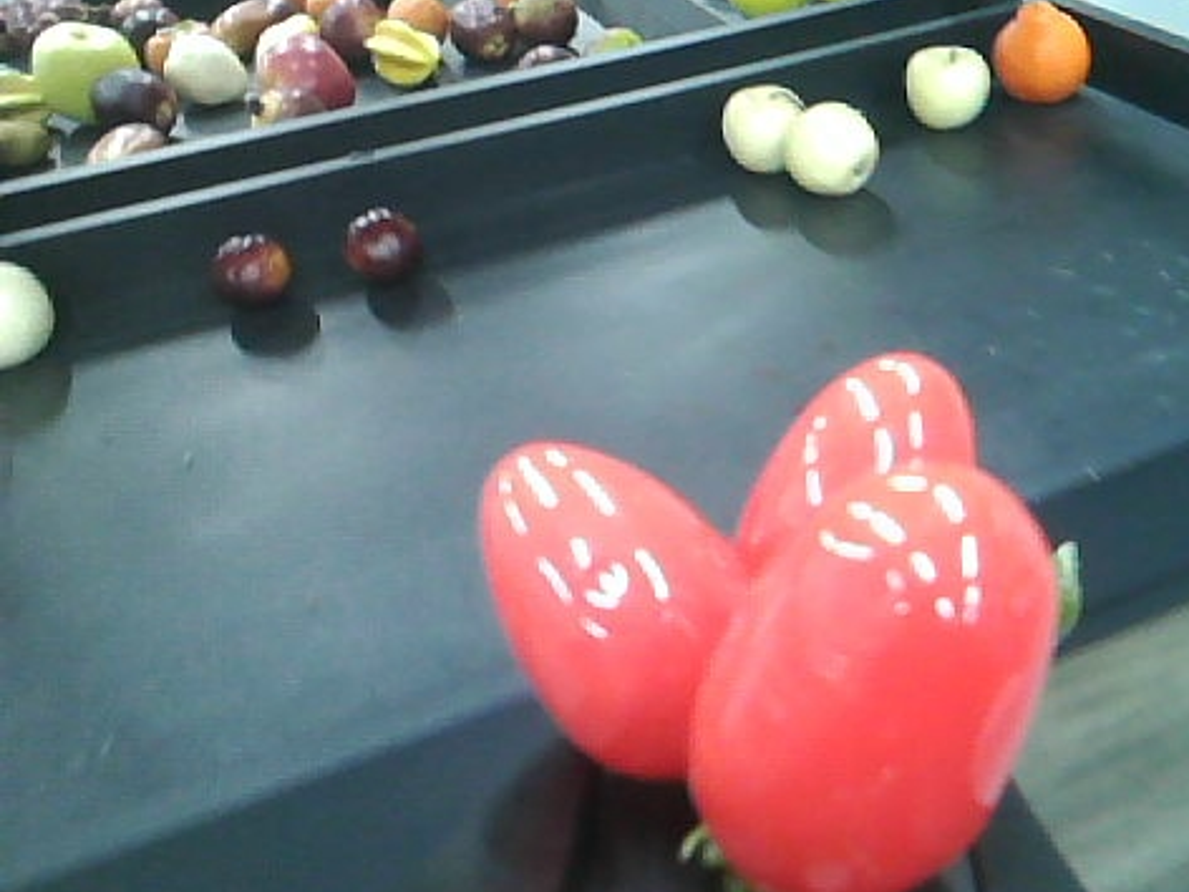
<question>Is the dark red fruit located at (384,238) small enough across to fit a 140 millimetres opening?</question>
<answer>yes</answer>
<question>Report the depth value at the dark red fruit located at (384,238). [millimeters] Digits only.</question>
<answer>1042</answer>
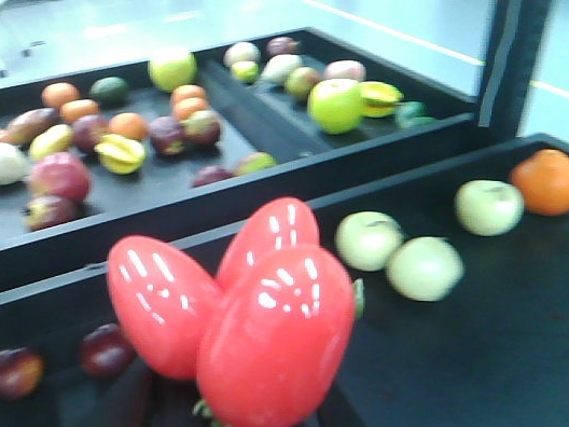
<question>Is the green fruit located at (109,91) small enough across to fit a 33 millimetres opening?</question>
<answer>no</answer>
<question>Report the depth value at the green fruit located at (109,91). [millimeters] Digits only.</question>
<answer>1311</answer>
